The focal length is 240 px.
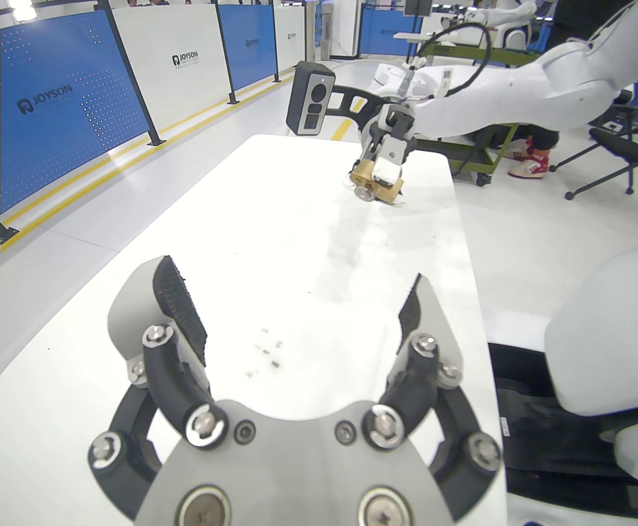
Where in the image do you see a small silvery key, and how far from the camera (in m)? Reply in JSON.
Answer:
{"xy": [365, 193], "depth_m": 0.215}

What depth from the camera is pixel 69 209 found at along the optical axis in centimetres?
152.4

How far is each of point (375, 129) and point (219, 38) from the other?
11.225 ft

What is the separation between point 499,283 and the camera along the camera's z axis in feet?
3.727

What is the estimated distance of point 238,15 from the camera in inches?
102.65

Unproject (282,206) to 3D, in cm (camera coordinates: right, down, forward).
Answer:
(-4.1, -12.4, 50.0)

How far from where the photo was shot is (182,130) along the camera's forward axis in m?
2.377

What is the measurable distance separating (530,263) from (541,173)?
1.111 metres

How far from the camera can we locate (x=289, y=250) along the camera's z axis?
0.411m

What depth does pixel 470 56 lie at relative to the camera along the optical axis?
1.196m

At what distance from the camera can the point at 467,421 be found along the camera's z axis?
73mm

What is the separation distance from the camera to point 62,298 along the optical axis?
3.537 ft

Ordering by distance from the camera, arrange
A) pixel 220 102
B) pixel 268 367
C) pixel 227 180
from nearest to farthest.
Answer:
pixel 268 367
pixel 227 180
pixel 220 102

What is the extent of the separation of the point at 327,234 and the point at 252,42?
3.887 metres

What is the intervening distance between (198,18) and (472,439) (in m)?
3.426

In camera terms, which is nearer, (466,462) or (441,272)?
(466,462)

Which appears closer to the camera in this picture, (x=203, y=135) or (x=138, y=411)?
(x=138, y=411)

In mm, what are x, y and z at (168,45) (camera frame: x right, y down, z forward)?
(-1213, -2000, 2008)
